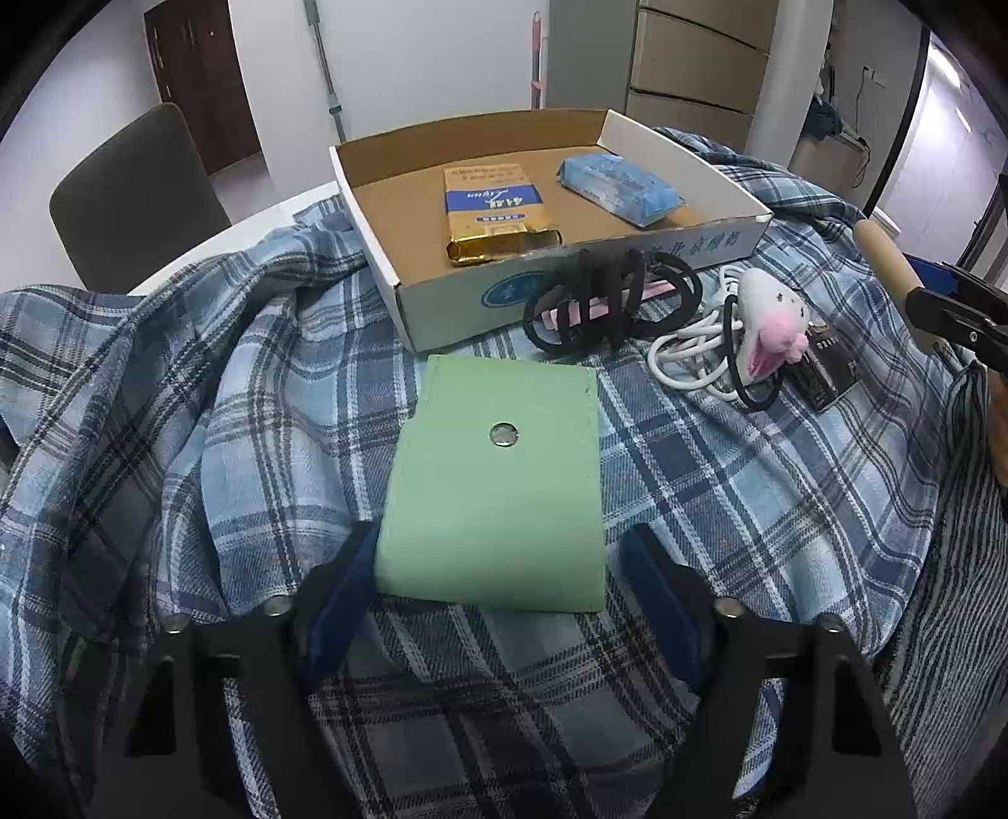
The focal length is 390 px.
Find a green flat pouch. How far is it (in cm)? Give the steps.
Pixel: (498, 479)
Endpoints: (391, 473), (602, 492)
Size in pixels = √((602 − 391)² + (492 − 473)²) = 212 px
Physical size ≈ 7.0 cm
Depth = focal length × physical size / size in pixels = 390 × 7.0 / 212 = 12.9 cm
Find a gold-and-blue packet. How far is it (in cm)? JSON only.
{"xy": [492, 208], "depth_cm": 18.6}
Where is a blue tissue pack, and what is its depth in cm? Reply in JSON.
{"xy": [618, 186], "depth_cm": 20.8}
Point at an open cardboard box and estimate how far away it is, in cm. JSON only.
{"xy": [435, 297], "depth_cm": 13.4}
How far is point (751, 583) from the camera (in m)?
0.111
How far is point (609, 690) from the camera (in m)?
0.097
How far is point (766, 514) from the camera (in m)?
0.122
